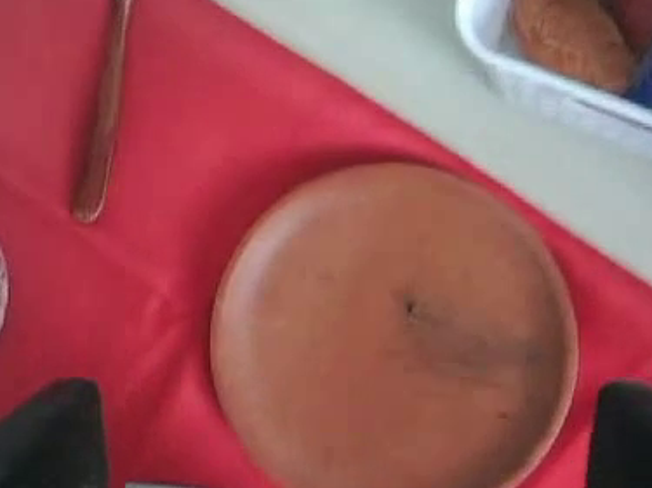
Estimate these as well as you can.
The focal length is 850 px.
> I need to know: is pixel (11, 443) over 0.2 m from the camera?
No.
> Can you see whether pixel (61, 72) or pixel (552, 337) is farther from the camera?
Pixel (61, 72).
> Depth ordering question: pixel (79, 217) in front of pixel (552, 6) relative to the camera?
No.
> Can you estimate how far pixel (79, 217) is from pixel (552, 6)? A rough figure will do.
0.23 m.
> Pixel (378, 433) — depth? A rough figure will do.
0.36 m.
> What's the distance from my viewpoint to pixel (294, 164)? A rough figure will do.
0.38 m.
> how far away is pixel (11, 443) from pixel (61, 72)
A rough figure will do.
0.33 m.
